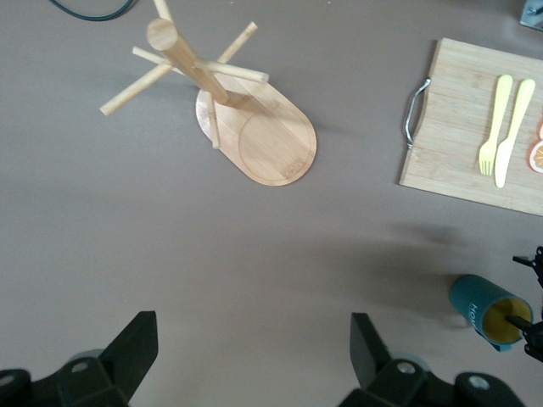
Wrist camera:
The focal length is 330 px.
In gripper coordinates, how is the rack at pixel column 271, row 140 offset from the fingertips?
6 millimetres to the right, 139 millimetres up and 393 millimetres forward

